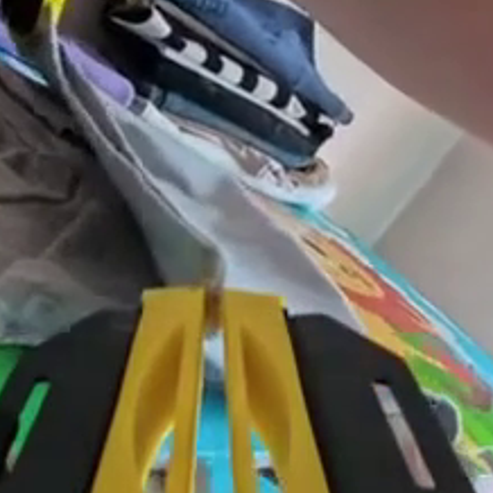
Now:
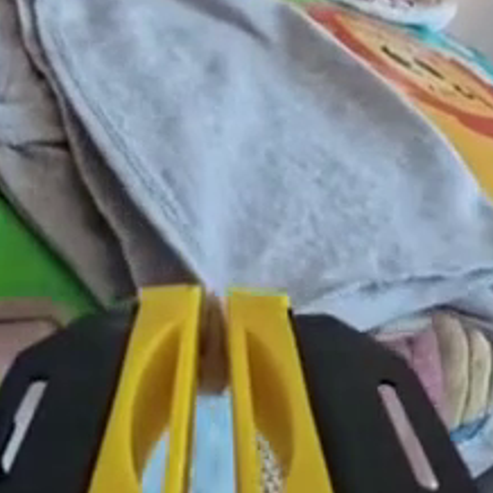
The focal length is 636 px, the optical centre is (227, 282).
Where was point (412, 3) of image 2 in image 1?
[296, 183]
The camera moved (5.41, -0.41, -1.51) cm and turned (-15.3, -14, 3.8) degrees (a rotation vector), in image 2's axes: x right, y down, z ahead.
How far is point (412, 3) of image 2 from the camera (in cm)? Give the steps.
Match in image 1: (296, 183)
Lens distortion: too large to triangulate
Depth ≈ 110.7 cm
